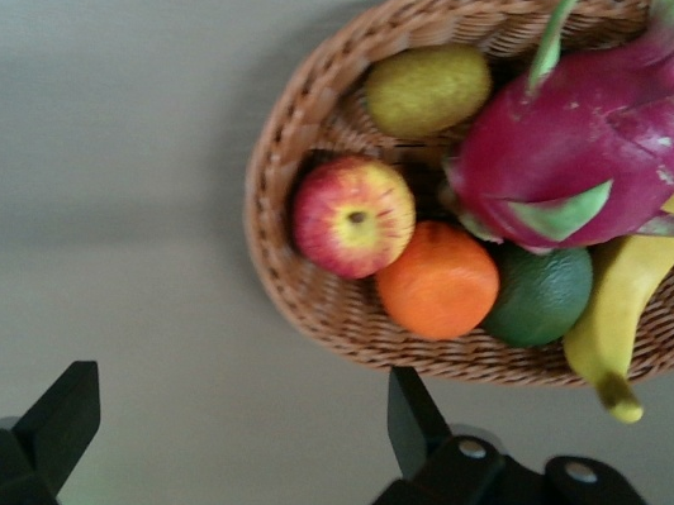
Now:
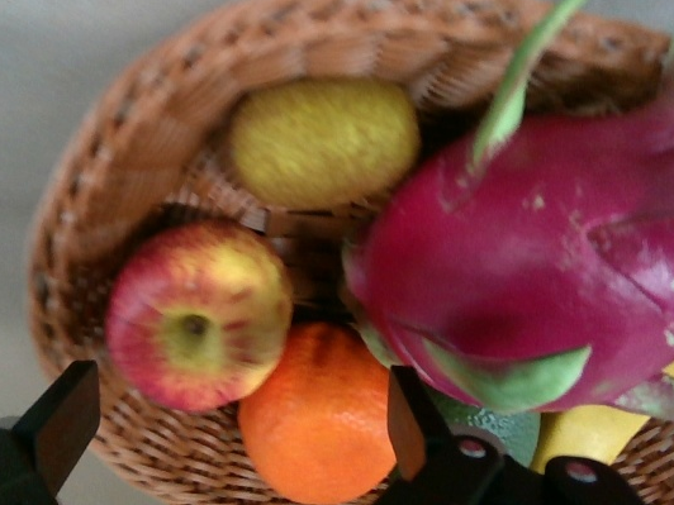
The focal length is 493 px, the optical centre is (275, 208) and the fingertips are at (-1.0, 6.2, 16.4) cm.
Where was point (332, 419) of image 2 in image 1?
[449, 273]
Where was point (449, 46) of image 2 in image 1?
[505, 17]
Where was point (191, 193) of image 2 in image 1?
[327, 141]
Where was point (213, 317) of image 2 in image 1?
[369, 209]
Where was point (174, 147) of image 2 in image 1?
[324, 108]
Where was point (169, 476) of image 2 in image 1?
[336, 332]
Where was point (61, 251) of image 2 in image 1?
[270, 179]
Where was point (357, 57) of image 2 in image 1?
[443, 32]
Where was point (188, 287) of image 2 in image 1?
[353, 192]
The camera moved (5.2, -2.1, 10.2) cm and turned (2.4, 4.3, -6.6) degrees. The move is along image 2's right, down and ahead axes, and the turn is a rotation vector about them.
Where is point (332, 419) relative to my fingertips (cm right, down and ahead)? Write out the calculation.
Match in image 1: (449, 273)
Lens distortion: small
Corrected for the turn = (449, 273) rotated by (-2.4, -4.3, 6.6) degrees = (400, 310)
Shift in y = 310 - 419 = -109 px
Pixels from centre = 310 - 208 = 102 px
Depth = (focal length * move down - pixels from centre * move ahead) / shift = (493 * (-2.1) - 102 * 10.2) / (-109) = (-1035.3 - 1040.4) / (-109) = -2075.7 / (-109) = 19.0 cm
Right of the camera = (x - centre x) * depth / focal length = (332 - 275) * 19.0 / 493 = 2.2 cm
Down from the camera = (y - centre y) * depth / focal length = (419 - 208) * 19.0 / 493 = 8.1 cm
Offset = (right, down, depth) - fingertips = (2.2, 8.1, 19.0) - (-1.0, 6.2, 16.4) = (3.2, 1.9, 2.6) cm
Would the fingertips close on that exact spot? no
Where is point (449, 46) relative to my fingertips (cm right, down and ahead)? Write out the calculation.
Match in image 1: (505, 17)
Lens distortion: small, but there's too little parallax to triangulate reliably
Depth ~ 16.3 cm
Right of the camera = (x - centre x) * depth / focal length = (449 - 275) * 16.3 / 493 = 5.8 cm
Down from the camera = (y - centre y) * depth / focal length = (46 - 208) * 16.3 / 493 = -5.4 cm
Offset = (right, down, depth) - fingertips = (5.8, -5.4, 16.3) - (-1.0, 6.2, 16.4) = (6.8, -11.6, -0.1) cm
Would the fingertips close on that exact spot? no
